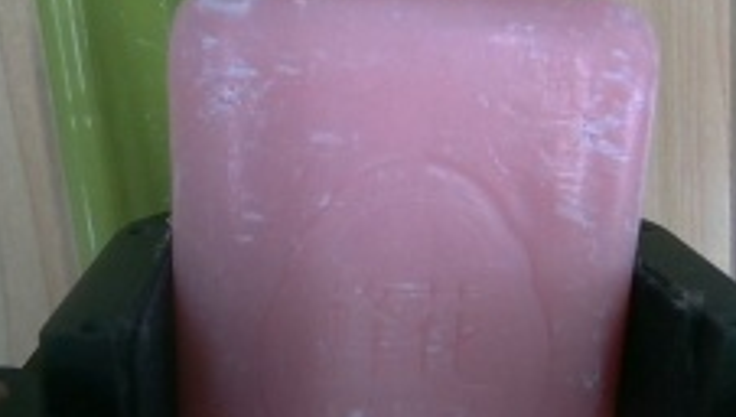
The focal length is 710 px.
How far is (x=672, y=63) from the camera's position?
0.17 meters

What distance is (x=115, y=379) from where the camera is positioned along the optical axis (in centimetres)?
6.2

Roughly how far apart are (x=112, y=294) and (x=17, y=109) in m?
0.09

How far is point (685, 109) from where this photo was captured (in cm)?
17.7

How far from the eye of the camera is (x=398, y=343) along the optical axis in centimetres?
7.2

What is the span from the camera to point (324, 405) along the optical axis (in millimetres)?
73

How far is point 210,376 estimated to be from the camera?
75mm

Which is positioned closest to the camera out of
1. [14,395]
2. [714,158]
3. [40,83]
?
[14,395]

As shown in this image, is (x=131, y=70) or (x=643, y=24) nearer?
(x=643, y=24)

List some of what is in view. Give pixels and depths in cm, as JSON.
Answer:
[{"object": "pink soap bar", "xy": [411, 324], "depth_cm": 7.2}, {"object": "green soap dish", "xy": [92, 47], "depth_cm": 11.1}]

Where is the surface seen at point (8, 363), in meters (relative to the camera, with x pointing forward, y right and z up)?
(0.140, -0.073, -0.032)

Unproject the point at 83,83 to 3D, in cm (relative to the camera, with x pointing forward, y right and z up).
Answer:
(10.9, -4.4, 1.9)

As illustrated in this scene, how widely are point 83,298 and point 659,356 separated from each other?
59 millimetres

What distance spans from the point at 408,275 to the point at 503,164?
0.56 inches

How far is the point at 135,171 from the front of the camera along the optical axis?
0.390ft

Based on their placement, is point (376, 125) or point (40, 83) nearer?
point (376, 125)

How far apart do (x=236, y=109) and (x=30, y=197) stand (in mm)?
92

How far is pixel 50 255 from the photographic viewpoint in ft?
0.47
